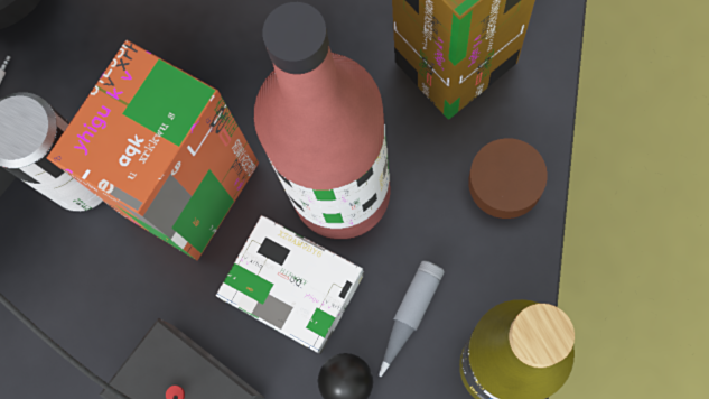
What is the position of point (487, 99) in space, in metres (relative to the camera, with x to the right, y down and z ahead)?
(0.104, -0.079, 0.743)

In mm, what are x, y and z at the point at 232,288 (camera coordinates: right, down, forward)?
(-90, 65, 690)

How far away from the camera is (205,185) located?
2.140 feet

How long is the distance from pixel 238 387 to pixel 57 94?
29.3 centimetres

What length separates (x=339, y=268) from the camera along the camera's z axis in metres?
0.69

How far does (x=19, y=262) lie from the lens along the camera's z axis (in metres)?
0.73

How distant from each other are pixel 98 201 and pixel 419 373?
0.28 metres

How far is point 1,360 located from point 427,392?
0.33 metres

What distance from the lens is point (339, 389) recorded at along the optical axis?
65.8 cm

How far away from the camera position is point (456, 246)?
0.72m

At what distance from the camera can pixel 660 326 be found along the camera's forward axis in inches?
50.73

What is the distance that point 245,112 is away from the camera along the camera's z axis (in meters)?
0.75

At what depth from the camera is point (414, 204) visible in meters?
0.73

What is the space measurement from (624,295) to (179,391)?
2.664 feet
